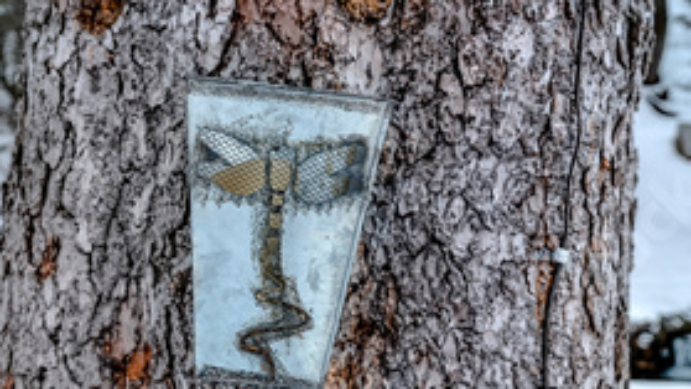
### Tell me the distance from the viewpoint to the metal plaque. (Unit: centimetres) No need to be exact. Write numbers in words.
Ninety-eight centimetres.

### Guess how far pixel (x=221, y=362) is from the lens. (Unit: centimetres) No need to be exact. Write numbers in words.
Ninety-nine centimetres.

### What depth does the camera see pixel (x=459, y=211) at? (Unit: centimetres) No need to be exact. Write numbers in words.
One hundred centimetres.

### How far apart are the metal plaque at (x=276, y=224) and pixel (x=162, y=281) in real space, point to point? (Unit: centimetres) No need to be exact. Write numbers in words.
Eleven centimetres.

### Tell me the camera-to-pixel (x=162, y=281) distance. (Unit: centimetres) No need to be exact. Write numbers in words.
One hundred one centimetres.

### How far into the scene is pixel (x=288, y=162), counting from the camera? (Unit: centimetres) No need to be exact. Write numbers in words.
Ninety-seven centimetres.

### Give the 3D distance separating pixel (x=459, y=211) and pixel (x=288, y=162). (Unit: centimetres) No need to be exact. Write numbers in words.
Fifteen centimetres.

